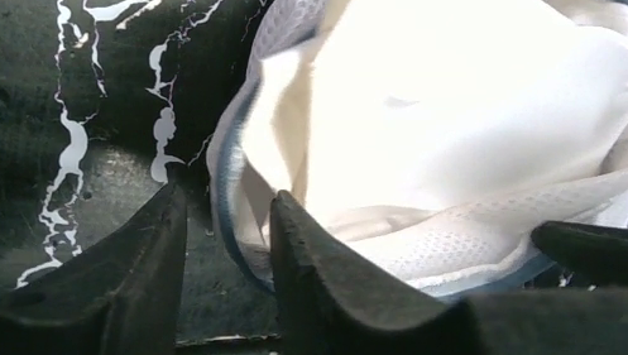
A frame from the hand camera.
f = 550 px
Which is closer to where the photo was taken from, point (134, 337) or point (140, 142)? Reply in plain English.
Point (134, 337) is the nearer one.

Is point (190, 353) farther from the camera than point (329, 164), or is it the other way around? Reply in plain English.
Point (190, 353) is further away.

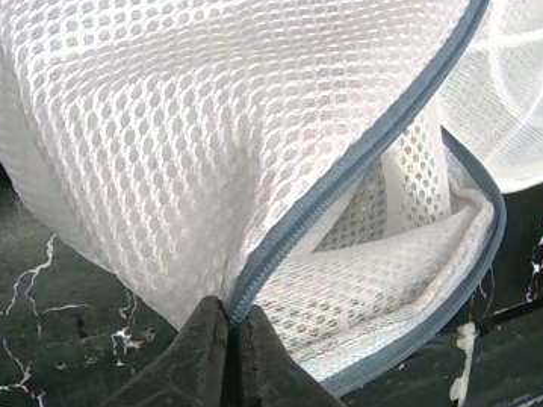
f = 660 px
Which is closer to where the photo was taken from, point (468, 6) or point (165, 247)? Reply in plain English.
Point (165, 247) is the nearer one.

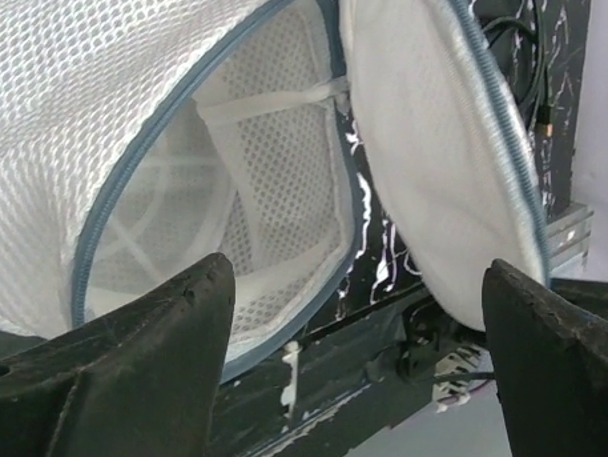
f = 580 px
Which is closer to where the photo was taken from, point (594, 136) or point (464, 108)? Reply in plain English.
Point (464, 108) is the nearer one.

